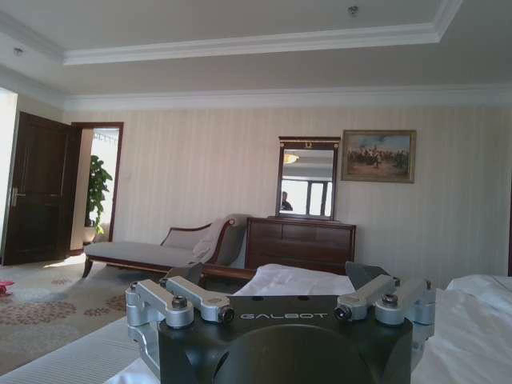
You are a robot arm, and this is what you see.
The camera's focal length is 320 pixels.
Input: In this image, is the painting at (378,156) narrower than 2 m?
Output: Yes
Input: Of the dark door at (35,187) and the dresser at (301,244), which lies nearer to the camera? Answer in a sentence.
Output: The dresser is closer to the camera.
